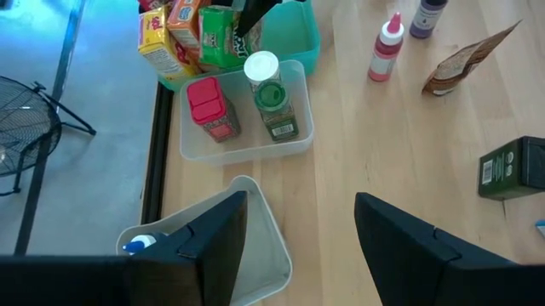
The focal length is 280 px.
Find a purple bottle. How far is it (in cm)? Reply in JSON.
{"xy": [421, 25], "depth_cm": 42.0}
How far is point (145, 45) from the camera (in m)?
0.37
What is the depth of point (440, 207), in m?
0.36
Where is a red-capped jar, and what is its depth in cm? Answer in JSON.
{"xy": [210, 106], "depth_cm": 37.2}
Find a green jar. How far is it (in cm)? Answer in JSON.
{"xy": [271, 98], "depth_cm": 33.5}
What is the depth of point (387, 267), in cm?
8.1
